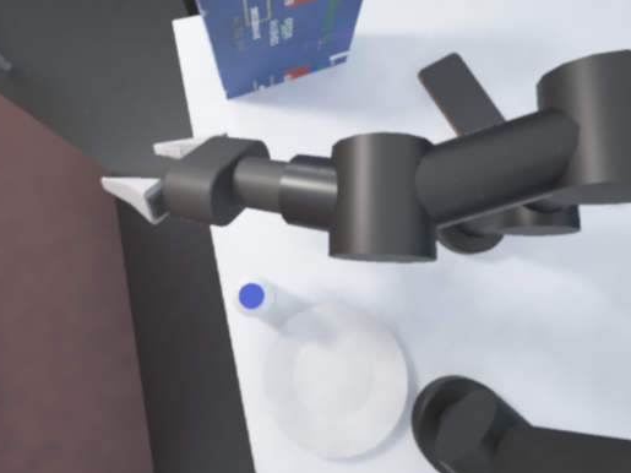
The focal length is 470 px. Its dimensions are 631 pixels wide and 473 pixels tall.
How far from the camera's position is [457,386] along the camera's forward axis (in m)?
0.62

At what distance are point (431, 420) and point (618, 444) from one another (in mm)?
268

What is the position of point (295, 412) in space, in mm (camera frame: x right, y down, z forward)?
(-27, 224, 627)

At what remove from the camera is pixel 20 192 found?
0.81 metres

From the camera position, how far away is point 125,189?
15.36 inches

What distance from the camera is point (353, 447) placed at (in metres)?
0.62

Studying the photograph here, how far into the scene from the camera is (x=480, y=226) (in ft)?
1.90

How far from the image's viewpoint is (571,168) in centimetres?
29.9

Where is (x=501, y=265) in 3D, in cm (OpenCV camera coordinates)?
(25.7, 3.7, 67.9)

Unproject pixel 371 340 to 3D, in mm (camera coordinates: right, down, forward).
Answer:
(73, 135, 643)

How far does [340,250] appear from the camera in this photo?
318 mm

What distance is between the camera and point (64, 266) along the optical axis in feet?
3.08

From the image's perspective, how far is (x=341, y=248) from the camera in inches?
12.50

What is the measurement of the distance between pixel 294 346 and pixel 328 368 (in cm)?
5.4

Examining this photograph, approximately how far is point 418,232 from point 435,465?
16.30 inches

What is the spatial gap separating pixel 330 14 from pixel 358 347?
0.43m
